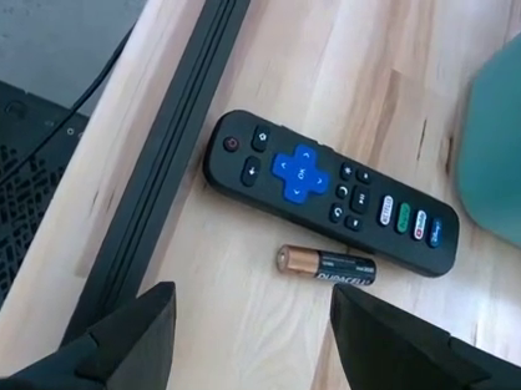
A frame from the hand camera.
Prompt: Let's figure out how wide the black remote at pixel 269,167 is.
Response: roughly 1.6 in

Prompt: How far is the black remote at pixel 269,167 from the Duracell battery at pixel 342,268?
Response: roughly 2.3 in

